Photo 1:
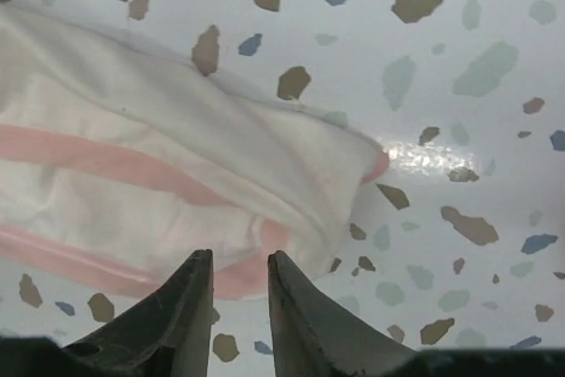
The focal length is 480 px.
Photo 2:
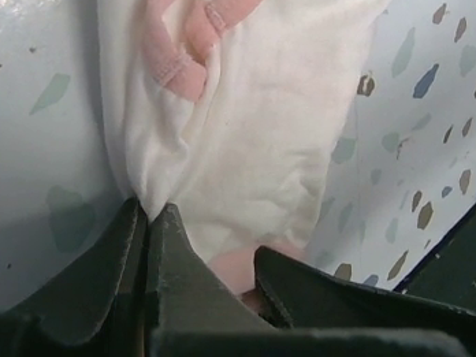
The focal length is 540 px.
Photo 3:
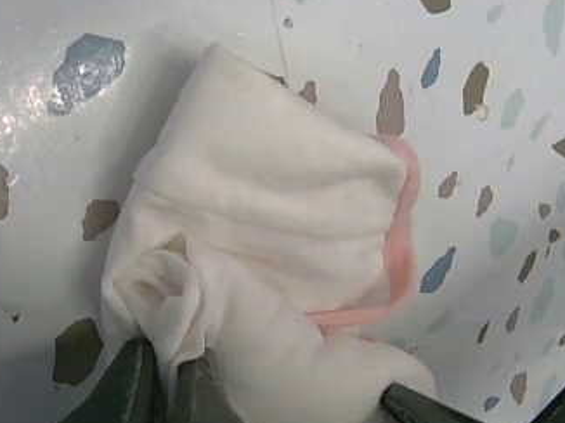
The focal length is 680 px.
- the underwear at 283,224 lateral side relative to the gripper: right
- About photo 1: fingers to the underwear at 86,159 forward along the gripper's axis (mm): 70
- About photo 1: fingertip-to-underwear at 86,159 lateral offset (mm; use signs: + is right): -69
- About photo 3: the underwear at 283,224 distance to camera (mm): 149
